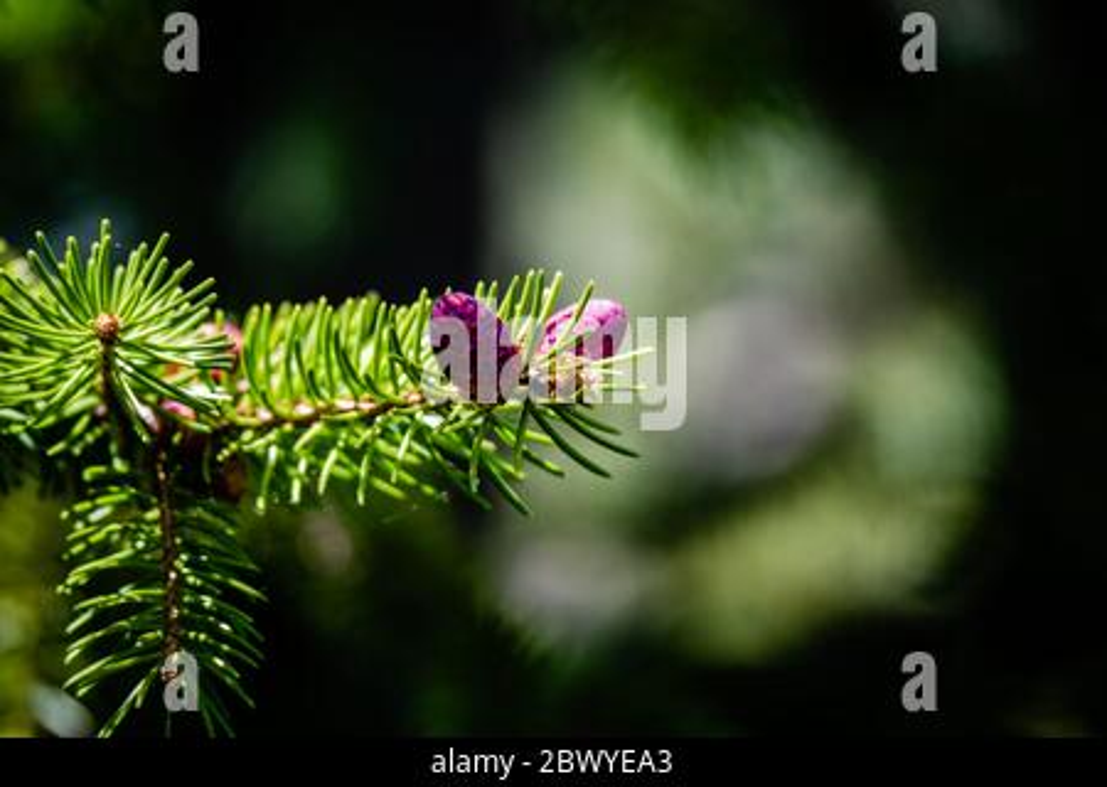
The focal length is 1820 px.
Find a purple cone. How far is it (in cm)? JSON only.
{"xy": [476, 350], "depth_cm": 32.3}
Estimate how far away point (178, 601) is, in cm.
34.2
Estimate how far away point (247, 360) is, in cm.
35.9
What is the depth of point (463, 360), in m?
0.324
